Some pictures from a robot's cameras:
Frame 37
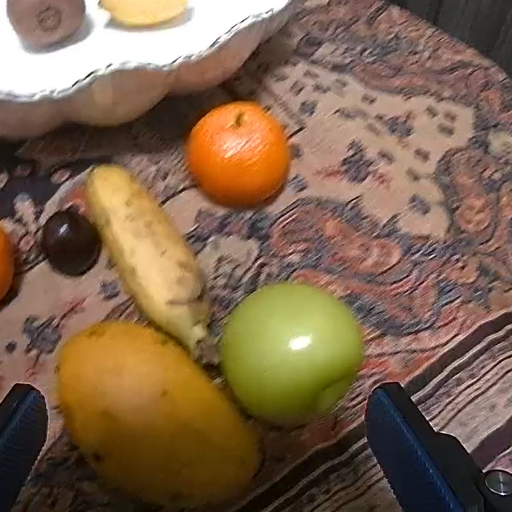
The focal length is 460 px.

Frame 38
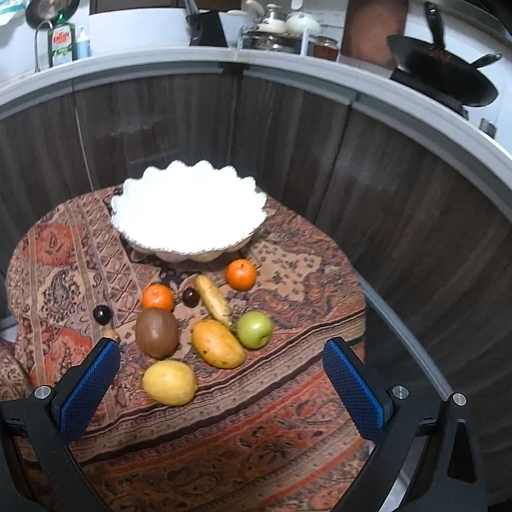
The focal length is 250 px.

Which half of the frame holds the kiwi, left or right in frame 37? left
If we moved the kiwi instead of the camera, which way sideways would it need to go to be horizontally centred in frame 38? right
